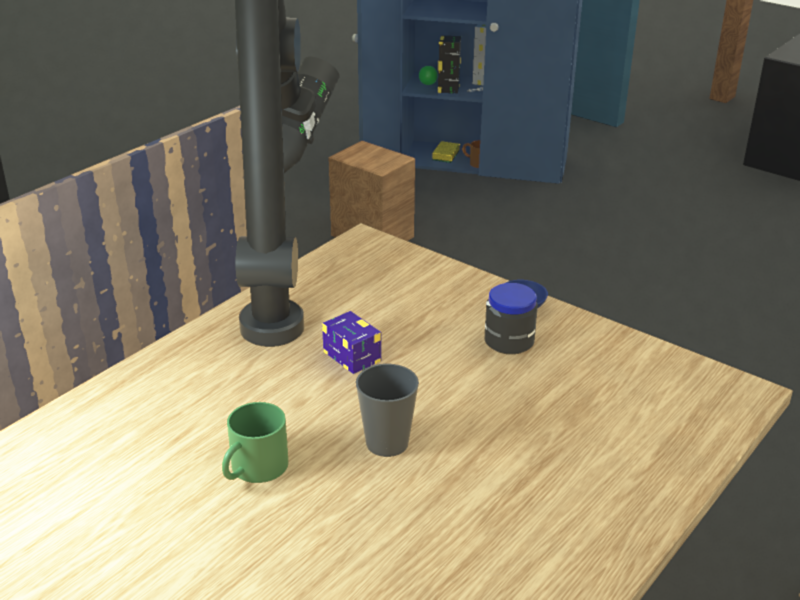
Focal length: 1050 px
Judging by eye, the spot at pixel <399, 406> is 1.45 metres from the camera.
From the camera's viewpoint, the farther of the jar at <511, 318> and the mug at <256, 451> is the jar.
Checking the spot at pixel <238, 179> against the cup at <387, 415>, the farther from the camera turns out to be the spot at pixel <238, 179>.
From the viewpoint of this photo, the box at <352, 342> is 1.66 metres away.
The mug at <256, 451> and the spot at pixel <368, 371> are 0.20 metres apart.
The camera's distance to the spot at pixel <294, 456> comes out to 1.51 metres.
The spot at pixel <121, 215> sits 2.02 metres from the camera.
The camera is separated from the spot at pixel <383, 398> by 1.54 metres.
